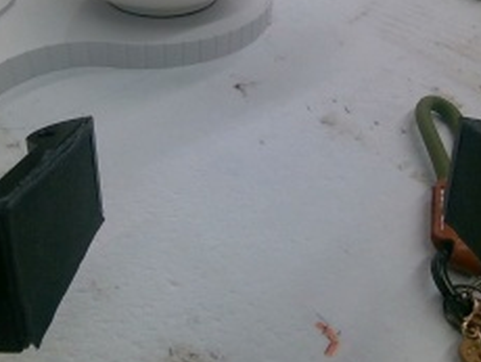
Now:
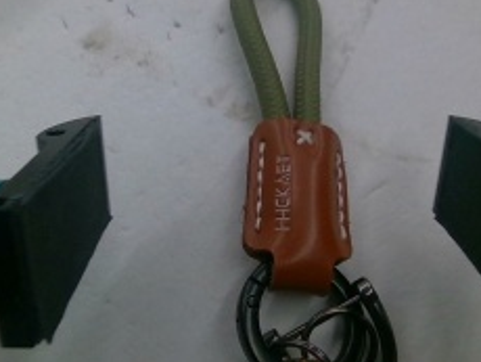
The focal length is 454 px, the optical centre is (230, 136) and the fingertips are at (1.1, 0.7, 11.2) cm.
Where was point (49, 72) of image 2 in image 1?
[301, 131]
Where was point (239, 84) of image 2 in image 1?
[418, 162]
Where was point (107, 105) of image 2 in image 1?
[338, 156]
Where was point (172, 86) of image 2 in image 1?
[376, 154]
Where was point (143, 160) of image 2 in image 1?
[361, 188]
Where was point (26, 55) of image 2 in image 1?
[287, 119]
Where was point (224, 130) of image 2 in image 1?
[410, 184]
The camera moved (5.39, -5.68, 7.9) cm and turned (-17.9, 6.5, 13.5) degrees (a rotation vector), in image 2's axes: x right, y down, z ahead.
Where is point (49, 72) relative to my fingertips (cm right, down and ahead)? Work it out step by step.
Same point in image 1: (301, 131)
Lens distortion: small
Without the rotation = (301, 131) rotated by (17.9, -6.5, -13.5) degrees = (231, -26)
Parallax in x = 231 - 49 = 182 px
Pixels from centre = 231 - 230 = 1 px
Depth = (focal length · move right - pixels from centre · move ahead) / parallax = (454 · 5.39 - 1 · 7.9) / 182 = (2447.06 - 7.9) / 182 = 2439.16 / 182 = 13.4 cm
Right of the camera = (x - centre x) · depth / focal length = (49 - 230) · 13.4 / 454 = -5.3 cm
Down from the camera = (y - centre y) · depth / focal length = (72 - 136) · 13.4 / 454 = -1.9 cm
Offset = (right, down, depth) - fingertips = (-5.3, -1.9, 13.4) - (1.1, 0.7, 11.2) = (-6.4, -2.6, 2.2) cm
Would closing now pinch that exact spot? no
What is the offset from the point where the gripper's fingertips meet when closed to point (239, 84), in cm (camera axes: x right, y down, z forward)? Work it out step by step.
Same point in image 1: (418, 162)
Lens distortion: small
Without the rotation = (418, 162) rotated by (17.9, -6.5, -13.5) degrees = (351, -19)
Parallax in x = 351 - 239 = 112 px
Pixels from centre = 351 - 230 = 121 px
Depth = (focal length · move right - pixels from centre · move ahead) / parallax = (454 · 5.39 - 121 · 7.9) / 112 = (2447.06 - 955.9) / 112 = 1491.16 / 112 = 13.3 cm
Right of the camera = (x - centre x) · depth / focal length = (239 - 230) · 13.3 / 454 = 0.3 cm
Down from the camera = (y - centre y) · depth / focal length = (84 - 136) · 13.3 / 454 = -1.5 cm
Offset = (right, down, depth) - fingertips = (0.3, -1.5, 13.3) - (1.1, 0.7, 11.2) = (-0.8, -2.2, 2.1) cm
Would closing now pinch that exact spot? no
